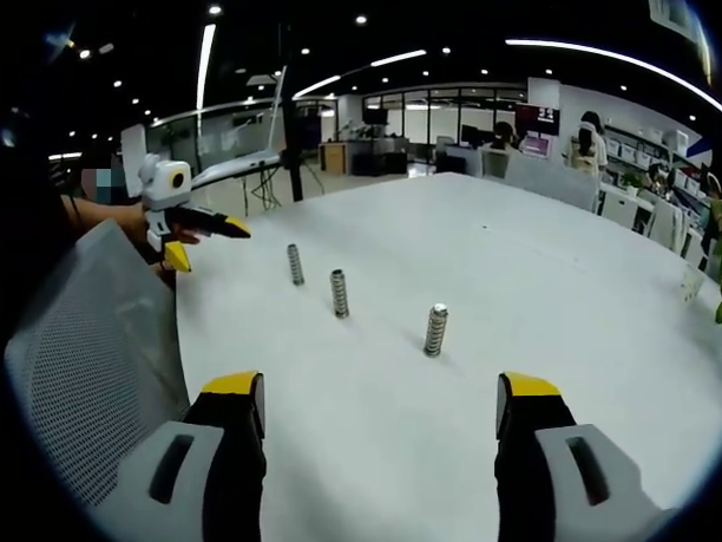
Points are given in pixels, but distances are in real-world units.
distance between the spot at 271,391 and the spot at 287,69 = 66.0 centimetres
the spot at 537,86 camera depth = 284.1 centimetres
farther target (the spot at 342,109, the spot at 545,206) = the spot at 342,109
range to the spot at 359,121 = 532.1 centimetres
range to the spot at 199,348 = 23.8 centimetres
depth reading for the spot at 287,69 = 44.6 centimetres
